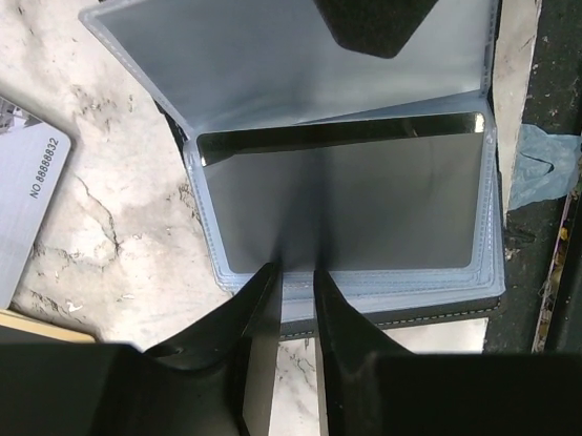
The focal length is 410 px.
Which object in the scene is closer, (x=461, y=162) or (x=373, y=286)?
(x=461, y=162)

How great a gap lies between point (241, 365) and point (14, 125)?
0.395 ft

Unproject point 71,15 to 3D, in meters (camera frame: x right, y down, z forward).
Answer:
(-0.067, -0.062, 0.130)

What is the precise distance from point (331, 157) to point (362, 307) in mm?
61

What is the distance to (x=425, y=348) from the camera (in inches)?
6.82

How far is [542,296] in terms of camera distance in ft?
0.59

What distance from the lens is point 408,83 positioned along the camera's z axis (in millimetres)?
116

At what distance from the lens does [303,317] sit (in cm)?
16.6

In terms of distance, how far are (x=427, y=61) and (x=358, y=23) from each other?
4.8cm

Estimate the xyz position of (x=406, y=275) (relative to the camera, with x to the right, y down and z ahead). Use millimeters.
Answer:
(41, 20, 143)

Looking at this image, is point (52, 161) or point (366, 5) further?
point (52, 161)

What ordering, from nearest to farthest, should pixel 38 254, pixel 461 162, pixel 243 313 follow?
1. pixel 243 313
2. pixel 461 162
3. pixel 38 254

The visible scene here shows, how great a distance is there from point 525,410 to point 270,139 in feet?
0.35

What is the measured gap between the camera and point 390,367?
0.03 m

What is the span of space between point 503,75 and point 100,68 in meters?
0.13

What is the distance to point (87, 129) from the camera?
0.14 meters

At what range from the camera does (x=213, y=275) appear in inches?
6.51

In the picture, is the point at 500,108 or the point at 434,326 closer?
the point at 500,108

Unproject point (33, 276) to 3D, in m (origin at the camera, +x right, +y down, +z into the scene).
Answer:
(-0.106, 0.024, 0.172)

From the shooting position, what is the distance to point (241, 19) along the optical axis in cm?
10.8

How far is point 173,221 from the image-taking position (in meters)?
0.16

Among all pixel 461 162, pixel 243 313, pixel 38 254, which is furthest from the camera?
pixel 38 254

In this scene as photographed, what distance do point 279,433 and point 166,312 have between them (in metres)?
0.09
